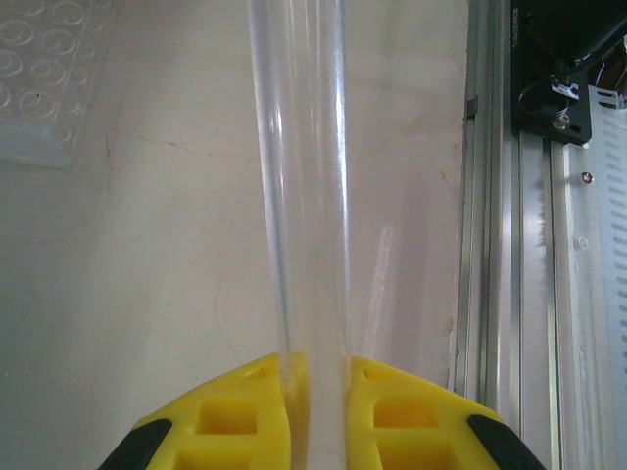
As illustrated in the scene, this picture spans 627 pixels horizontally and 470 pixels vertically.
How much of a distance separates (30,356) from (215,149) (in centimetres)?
14.3

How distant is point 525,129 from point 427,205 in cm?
11.8

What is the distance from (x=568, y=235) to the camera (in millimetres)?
285

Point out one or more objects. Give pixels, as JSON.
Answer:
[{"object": "thin clear tube", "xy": [303, 176]}]

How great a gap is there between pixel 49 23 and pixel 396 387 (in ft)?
0.919

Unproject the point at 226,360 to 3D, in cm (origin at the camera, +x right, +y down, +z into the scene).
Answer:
(-4.6, 6.6, 20.2)

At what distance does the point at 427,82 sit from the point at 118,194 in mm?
232

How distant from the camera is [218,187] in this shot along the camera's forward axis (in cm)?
22.7

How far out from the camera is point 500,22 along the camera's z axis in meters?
0.331

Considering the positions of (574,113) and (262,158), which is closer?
(262,158)

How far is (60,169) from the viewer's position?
0.679 feet

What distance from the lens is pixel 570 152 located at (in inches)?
12.21

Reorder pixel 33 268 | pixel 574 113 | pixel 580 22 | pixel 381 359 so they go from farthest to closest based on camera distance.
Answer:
pixel 574 113
pixel 580 22
pixel 381 359
pixel 33 268

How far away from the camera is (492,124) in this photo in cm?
30.2

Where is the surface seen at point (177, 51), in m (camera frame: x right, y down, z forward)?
(-0.088, -0.118, 0.246)

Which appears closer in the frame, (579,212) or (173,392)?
(173,392)

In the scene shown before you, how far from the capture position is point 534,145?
30.4 cm

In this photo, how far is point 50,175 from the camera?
205 mm
